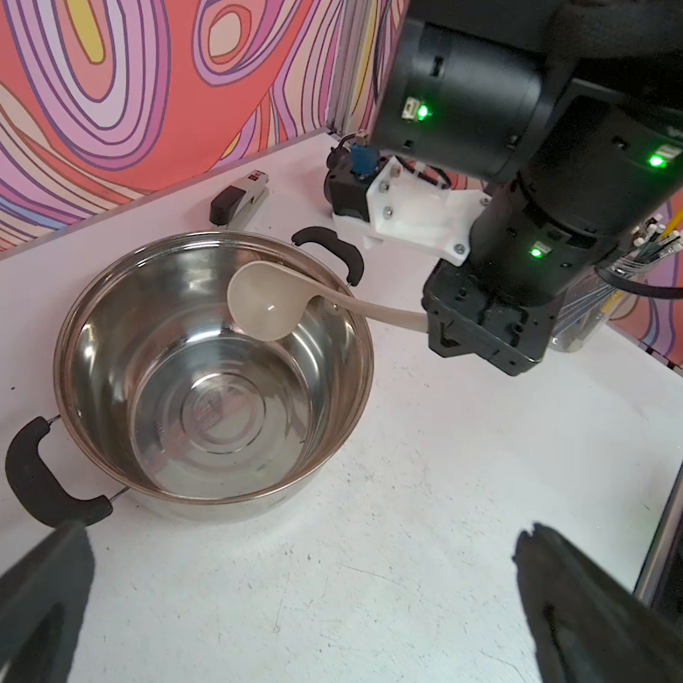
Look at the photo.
Tell me whether the cream ladle located at (262, 301) is left or right of the end effector.
=> left
How far ahead along the tool axis is the cream ladle located at (262, 301) from the TCP?
=> 14.0 in
